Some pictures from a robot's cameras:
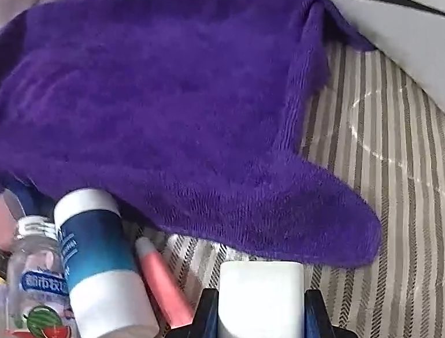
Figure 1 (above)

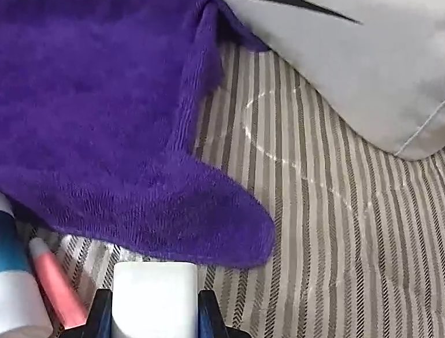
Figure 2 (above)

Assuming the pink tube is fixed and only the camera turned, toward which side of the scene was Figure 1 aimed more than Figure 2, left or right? left
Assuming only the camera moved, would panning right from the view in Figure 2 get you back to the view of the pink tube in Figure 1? no
